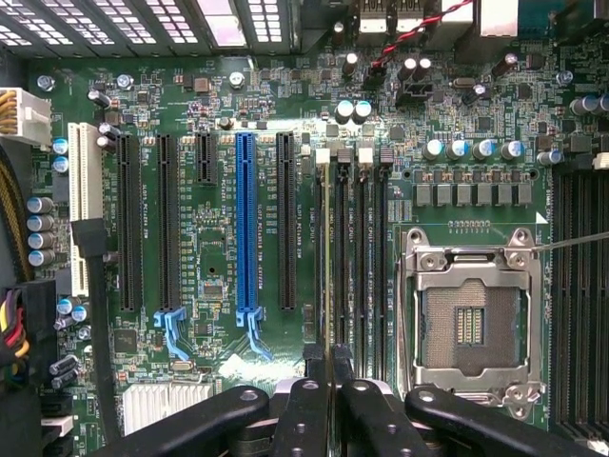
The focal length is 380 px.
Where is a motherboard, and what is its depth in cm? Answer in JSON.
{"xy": [220, 239], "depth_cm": 19.7}
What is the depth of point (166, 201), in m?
0.20
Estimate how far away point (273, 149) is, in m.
0.20
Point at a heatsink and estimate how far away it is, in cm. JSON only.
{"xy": [163, 404], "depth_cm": 19.1}
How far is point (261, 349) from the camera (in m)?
0.18
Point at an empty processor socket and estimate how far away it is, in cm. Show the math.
Pixel: (467, 318)
Opposite edges: (402, 323), (540, 323)
Size in the image = 540 - 402 = 138 px
True size ≈ 7.3 cm
Distance = focal length × true size / size in the image = 380 × 7.3 / 138 = 20.1 cm
